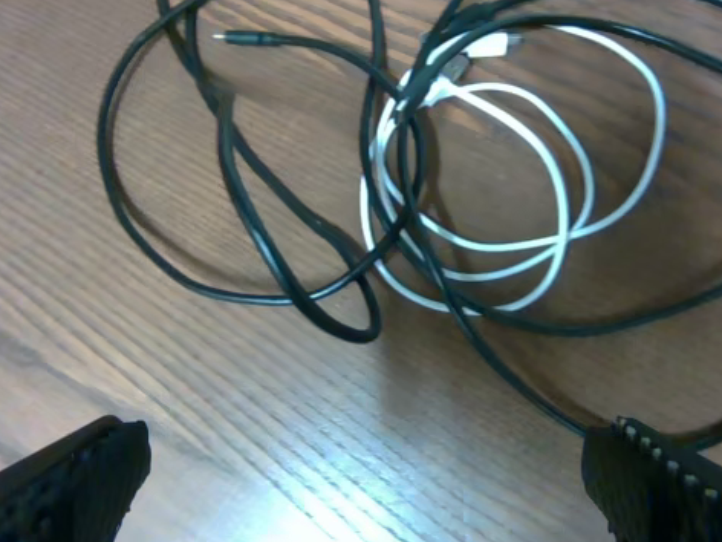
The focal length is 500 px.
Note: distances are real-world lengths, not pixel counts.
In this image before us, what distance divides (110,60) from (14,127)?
0.066 m

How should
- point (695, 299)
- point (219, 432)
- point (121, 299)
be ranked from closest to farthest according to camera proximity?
1. point (695, 299)
2. point (219, 432)
3. point (121, 299)

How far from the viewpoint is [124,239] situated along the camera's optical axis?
24.7cm

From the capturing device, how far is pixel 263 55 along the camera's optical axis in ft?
0.834

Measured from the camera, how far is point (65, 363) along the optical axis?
0.240 metres

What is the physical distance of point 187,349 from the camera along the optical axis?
0.229 m

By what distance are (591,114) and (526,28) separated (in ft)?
0.170

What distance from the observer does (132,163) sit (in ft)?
0.840

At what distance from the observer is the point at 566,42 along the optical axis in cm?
22.3

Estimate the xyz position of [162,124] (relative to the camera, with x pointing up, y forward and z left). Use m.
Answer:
(0.075, 0.257, 0.102)

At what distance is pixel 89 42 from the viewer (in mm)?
279

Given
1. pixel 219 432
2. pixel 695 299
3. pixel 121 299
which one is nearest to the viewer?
pixel 695 299

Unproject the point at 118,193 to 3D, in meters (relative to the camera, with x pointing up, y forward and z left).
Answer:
(0.039, 0.253, 0.123)

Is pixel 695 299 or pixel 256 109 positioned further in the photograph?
pixel 256 109

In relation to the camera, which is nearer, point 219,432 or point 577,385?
point 577,385

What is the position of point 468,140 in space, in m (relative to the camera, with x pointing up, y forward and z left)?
(0.059, 0.223, -0.049)

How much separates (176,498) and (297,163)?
15.9 cm

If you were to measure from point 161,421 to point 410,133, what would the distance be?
0.566 ft

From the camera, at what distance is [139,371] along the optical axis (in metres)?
0.231

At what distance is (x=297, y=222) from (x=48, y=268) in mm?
133

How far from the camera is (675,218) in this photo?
0.651 ft

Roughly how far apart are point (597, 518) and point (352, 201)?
0.161 meters

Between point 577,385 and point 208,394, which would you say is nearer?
point 577,385
